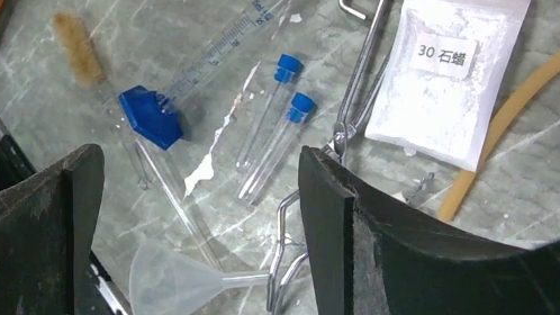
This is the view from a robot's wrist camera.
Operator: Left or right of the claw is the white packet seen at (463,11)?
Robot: Right
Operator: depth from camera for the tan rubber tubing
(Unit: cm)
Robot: 23.3 centimeters
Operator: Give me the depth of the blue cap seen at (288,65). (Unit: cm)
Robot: 31.2 centimeters
